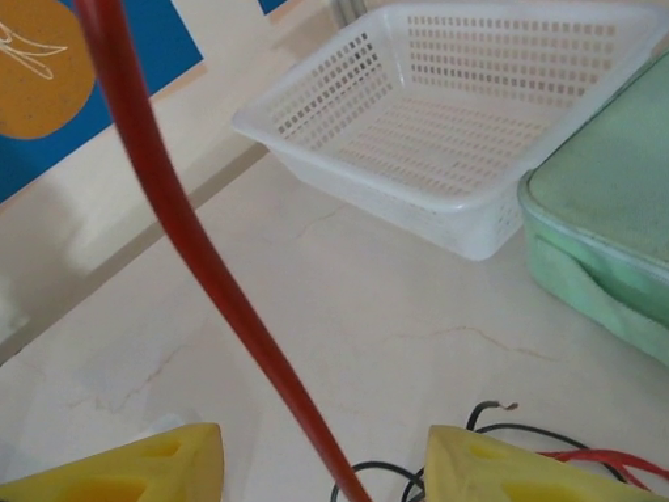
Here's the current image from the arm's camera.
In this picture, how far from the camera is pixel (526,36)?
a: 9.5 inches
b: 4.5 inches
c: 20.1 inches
c: 20.1 inches
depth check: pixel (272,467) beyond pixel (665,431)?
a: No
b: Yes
b: Yes
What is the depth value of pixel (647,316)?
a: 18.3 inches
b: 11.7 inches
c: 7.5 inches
b: 11.7 inches
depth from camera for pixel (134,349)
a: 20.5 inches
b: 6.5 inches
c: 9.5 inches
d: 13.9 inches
a: 20.5 inches
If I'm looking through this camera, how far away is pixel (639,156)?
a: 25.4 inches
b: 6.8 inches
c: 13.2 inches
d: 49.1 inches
c: 13.2 inches
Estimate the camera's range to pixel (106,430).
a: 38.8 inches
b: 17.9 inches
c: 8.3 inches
b: 17.9 inches
